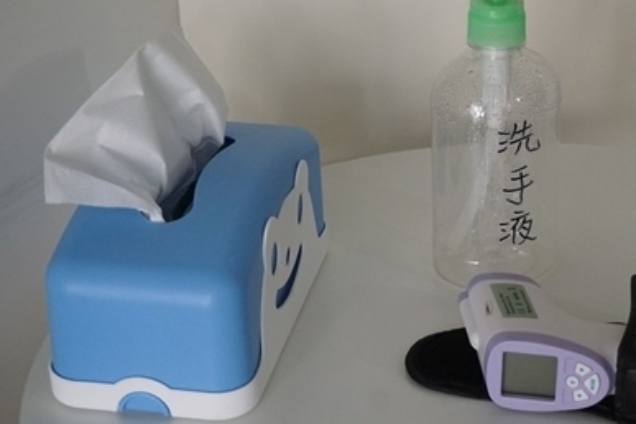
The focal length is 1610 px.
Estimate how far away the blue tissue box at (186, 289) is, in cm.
98.7
